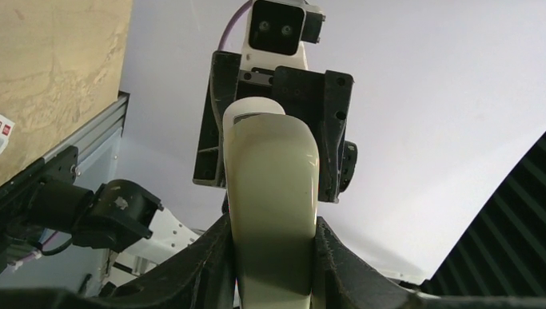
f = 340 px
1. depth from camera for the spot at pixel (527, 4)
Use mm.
607
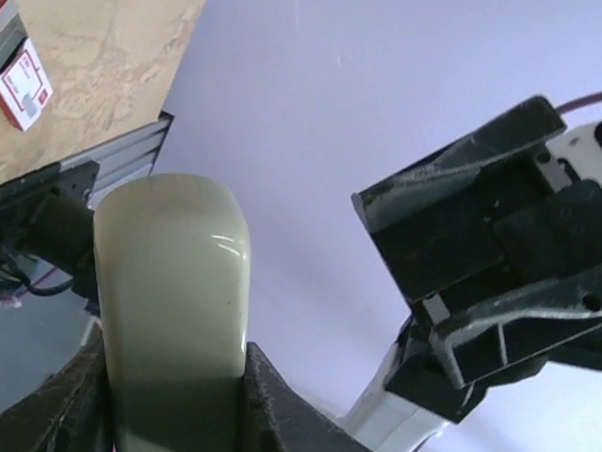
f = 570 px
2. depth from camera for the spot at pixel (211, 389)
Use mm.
109
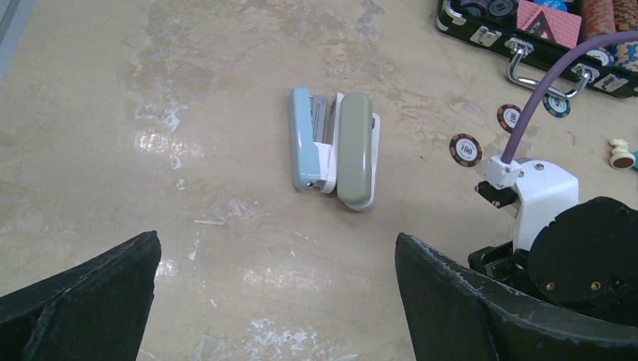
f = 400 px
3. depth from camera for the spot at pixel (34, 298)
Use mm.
83
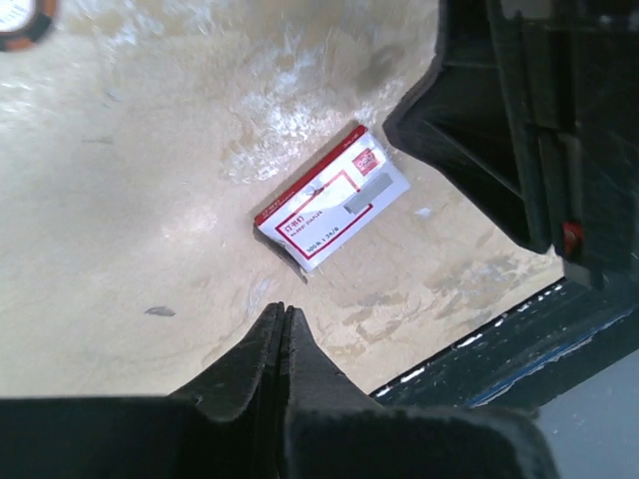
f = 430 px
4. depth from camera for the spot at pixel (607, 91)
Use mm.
67
